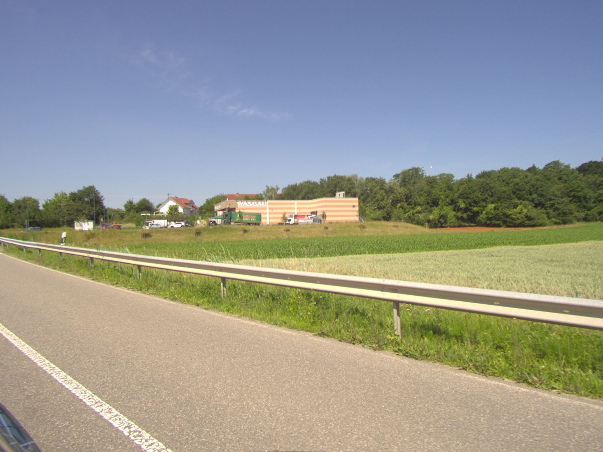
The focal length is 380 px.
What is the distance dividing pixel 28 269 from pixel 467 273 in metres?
17.8

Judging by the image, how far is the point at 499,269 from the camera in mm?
17543

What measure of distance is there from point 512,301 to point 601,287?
2882 mm

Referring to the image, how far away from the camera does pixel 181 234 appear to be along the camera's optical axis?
78.3 meters

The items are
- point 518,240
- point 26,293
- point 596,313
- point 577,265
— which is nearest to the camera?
point 26,293

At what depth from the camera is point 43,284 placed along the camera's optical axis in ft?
34.1

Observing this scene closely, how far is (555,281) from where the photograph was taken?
12.8 meters

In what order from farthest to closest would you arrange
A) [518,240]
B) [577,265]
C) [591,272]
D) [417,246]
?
[518,240], [417,246], [577,265], [591,272]

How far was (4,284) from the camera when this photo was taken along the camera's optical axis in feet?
34.4

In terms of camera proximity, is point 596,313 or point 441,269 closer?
point 596,313

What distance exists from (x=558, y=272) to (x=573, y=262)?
4.74 m

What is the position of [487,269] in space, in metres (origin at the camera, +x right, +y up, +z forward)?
(8.84, -1.99, 18.00)

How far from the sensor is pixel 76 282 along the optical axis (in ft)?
36.3

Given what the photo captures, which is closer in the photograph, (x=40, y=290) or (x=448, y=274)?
(x=40, y=290)

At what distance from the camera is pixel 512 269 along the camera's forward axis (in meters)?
17.7

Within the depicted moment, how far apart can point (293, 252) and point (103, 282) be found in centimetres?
2909

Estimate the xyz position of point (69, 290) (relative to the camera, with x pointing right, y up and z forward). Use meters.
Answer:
(-5.85, -1.59, 9.37)

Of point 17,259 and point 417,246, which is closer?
point 17,259

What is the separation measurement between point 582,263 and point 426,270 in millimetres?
8893

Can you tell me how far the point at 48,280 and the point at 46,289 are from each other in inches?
84.1

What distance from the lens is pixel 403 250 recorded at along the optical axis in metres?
39.5

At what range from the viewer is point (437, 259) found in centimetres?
2419

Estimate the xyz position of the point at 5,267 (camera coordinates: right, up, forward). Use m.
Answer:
(-12.44, -1.69, 15.57)
